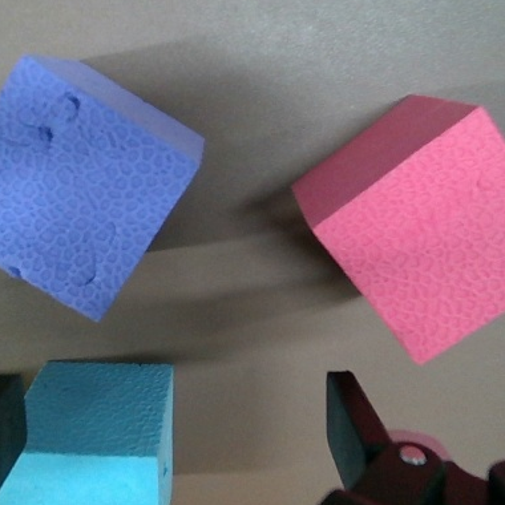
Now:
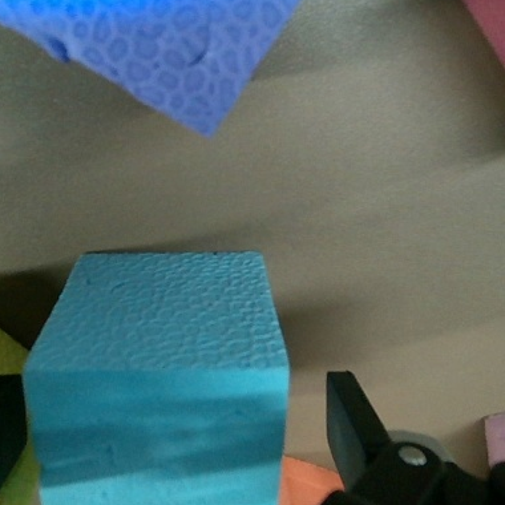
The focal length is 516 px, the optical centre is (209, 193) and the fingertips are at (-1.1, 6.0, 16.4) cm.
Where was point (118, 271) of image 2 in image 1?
[68, 377]
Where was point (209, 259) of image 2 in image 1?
[133, 370]
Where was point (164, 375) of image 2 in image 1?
[78, 458]
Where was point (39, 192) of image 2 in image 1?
[17, 318]
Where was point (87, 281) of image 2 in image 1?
[44, 384]
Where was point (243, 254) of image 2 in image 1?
[159, 366]
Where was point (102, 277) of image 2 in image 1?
[56, 381]
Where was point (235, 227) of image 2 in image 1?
[154, 346]
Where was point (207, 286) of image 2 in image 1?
[126, 392]
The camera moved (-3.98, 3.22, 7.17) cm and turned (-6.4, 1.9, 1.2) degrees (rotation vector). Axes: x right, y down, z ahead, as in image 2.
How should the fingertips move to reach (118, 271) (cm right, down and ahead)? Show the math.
In image 1: (68, 377)
Lens distortion: small
Corrected for the turn = (68, 377) rotated by (6.4, -1.9, -1.2) degrees = (58, 319)
Disparity in x = 58 - 118 = -60 px
Pixels from centre = 58 - 209 = -151 px
Depth = (focal length * move right - pixels from centre * move ahead) / disparity = (516 * (-3.98) - (-151) * 7.17) / (-60) = (-2053.68 - (-1082.67)) / (-60) = -971.01 / (-60) = 16.2 cm
Right of the camera = (x - centre x) * depth / focal length = (118 - 209) * 16.2 / 516 = -2.9 cm
Down from the camera = (y - centre y) * depth / focal length = (271 - 193) * 16.2 / 516 = 2.4 cm
Offset = (right, down, depth) - fingertips = (-2.9, 2.4, 16.2) - (-1.1, 6.0, 16.4) = (-1.8, -3.6, -0.2) cm
Between the fingers? no
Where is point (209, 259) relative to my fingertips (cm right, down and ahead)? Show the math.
In image 1: (133, 370)
Lens distortion: small
Corrected for the turn = (133, 370) rotated by (6.4, -1.9, -1.2) degrees = (121, 310)
Disparity in x = 121 - 209 = -88 px
Pixels from centre = 121 - 209 = -88 px
Depth = (focal length * move right - pixels from centre * move ahead) / disparity = (516 * (-3.98) - (-88) * 7.17) / (-88) = (-2053.68 - (-630.96)) / (-88) = -1422.72 / (-88) = 16.2 cm
Right of the camera = (x - centre x) * depth / focal length = (209 - 209) * 16.2 / 516 = 0.0 cm
Down from the camera = (y - centre y) * depth / focal length = (259 - 193) * 16.2 / 516 = 2.1 cm
Offset = (right, down, depth) - fingertips = (0.0, 2.1, 16.2) - (-1.1, 6.0, 16.4) = (1.1, -3.9, -0.2) cm
Between the fingers? no
